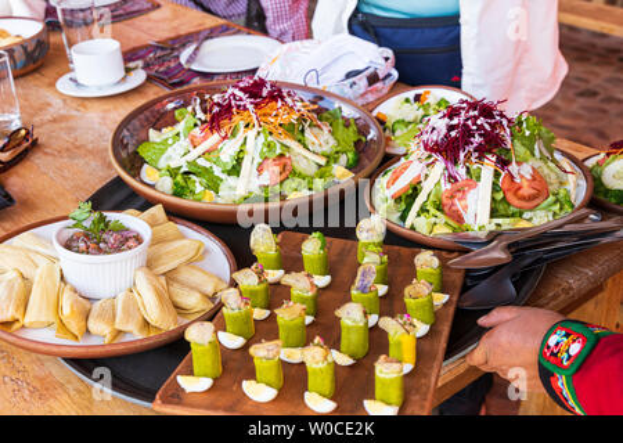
Query: Of the ceramic plate at (452, 245) and the white saucer at (231, 53), which is a longer way from the camera?
Result: white saucer
Query: Of the spot at (29, 92) and the spot at (453, 237), which is a longer way from the camera?
Result: spot at (29, 92)
Query: Of the spot at (514, 64) and the metal utensil at (506, 240), which is a longer way from the camera?
Result: spot at (514, 64)
Query: What distance is the spot at (316, 103) from the camera at, in feet? Number only.
Result: 4.1
Query: What is the direct line distance between the metal utensil at (506, 240) and the ceramic plate at (452, 245), in feet? Number only.
Result: 0.2
